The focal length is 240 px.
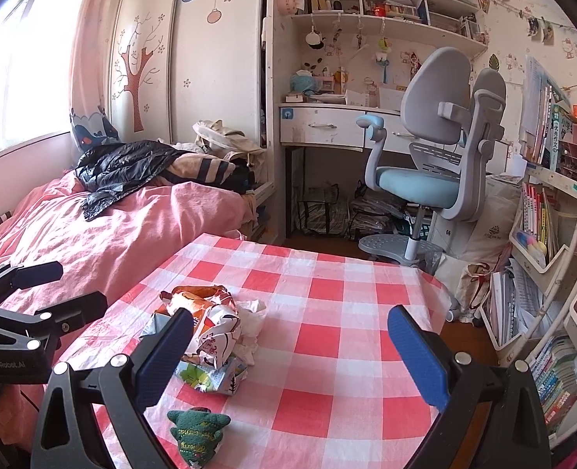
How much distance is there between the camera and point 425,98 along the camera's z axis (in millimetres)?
503

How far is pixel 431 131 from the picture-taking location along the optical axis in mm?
539

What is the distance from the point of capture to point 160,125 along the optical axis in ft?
3.922

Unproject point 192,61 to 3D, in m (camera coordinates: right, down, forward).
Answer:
(-0.533, -0.972, 1.006)

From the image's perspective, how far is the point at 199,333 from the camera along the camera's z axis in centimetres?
23.3

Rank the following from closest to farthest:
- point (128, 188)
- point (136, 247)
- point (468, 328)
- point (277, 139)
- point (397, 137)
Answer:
point (136, 247), point (128, 188), point (468, 328), point (397, 137), point (277, 139)

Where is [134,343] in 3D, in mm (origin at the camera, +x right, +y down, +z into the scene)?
(-218, 151, 261)

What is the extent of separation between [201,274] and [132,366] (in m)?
0.380

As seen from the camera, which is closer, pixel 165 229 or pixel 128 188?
pixel 165 229

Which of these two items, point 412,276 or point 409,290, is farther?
point 412,276

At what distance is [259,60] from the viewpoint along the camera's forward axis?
0.942m

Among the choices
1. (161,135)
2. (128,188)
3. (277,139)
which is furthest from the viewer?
(161,135)

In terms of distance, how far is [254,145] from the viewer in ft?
3.438

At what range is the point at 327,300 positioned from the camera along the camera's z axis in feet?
1.195

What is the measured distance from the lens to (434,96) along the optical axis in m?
0.486

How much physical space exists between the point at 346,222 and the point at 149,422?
140.0 cm

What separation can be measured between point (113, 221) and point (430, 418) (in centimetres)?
74.8

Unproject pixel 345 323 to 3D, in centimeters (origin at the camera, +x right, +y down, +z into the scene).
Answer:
(8.2, 12.6, 31.8)

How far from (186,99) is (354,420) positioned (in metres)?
1.484

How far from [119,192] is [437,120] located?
3.143 ft

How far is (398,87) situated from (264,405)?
172.7 cm

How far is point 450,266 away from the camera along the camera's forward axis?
2.567ft

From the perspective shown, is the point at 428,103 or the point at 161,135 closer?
the point at 428,103
